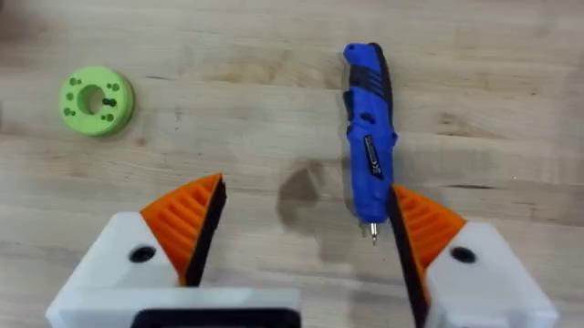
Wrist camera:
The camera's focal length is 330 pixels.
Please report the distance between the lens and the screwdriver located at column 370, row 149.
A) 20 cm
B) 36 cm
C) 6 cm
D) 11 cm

B

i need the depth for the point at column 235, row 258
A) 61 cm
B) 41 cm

B

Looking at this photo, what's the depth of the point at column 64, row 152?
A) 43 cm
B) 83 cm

A

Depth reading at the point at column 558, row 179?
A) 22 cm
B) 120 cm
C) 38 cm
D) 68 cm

C

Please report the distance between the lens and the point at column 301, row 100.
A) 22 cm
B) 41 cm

B

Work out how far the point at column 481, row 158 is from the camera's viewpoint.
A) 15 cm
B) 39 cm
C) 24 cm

B

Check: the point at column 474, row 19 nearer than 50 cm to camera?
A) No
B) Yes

B

